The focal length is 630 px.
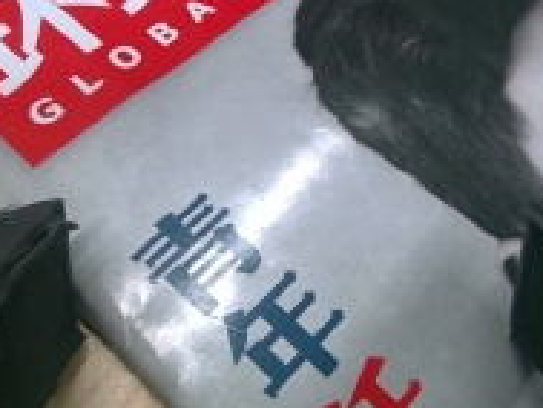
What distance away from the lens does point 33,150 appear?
113 millimetres

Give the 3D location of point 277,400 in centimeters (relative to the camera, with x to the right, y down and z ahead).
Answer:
(0.1, 3.1, 9.8)

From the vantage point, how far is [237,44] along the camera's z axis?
13.2 cm

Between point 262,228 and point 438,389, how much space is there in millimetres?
39

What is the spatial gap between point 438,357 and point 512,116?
0.184ft

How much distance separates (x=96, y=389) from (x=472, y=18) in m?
0.113

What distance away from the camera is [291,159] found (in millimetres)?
120

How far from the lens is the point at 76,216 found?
0.108 meters

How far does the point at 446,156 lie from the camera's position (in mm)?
125

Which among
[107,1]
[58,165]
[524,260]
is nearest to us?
[524,260]

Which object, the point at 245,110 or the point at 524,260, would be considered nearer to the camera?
the point at 524,260

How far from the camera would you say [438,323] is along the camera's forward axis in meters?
0.108

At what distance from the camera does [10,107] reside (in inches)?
4.60

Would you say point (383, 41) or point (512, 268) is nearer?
point (512, 268)

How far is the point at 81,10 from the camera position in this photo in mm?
131

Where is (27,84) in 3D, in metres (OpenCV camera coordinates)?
(-0.048, -0.023, 0.120)

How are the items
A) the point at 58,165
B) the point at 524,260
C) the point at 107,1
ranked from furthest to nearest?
the point at 107,1 → the point at 58,165 → the point at 524,260

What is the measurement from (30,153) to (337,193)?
0.057 meters

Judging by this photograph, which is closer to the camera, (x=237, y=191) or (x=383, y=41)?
(x=237, y=191)

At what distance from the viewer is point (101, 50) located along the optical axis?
126 millimetres

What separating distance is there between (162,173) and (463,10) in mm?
81

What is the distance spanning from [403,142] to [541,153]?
28 millimetres

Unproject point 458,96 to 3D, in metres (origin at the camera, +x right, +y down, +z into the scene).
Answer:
(0.039, -0.022, 0.133)
